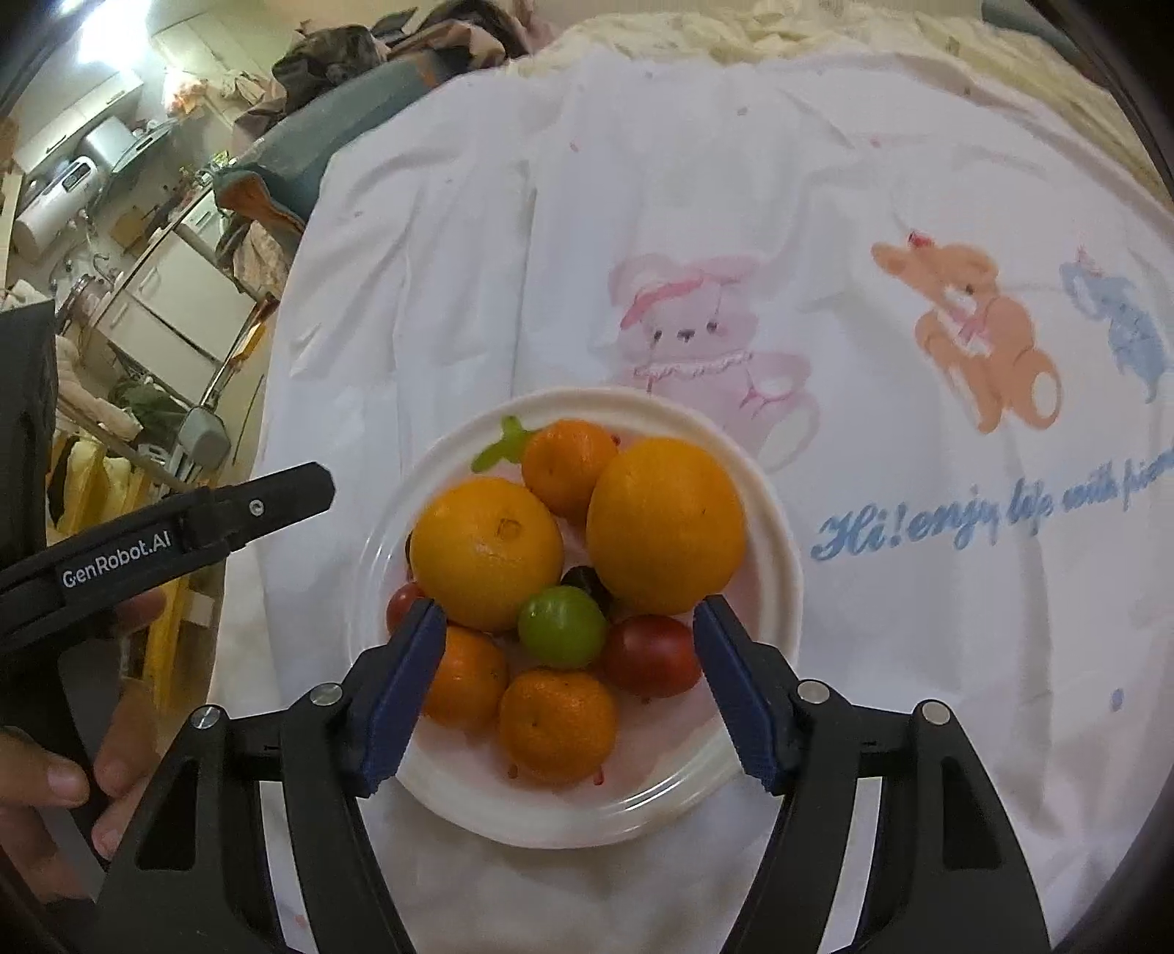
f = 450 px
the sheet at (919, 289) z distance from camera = 17 cm
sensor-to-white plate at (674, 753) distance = 14 cm
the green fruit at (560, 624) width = 3 cm
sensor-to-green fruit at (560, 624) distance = 15 cm
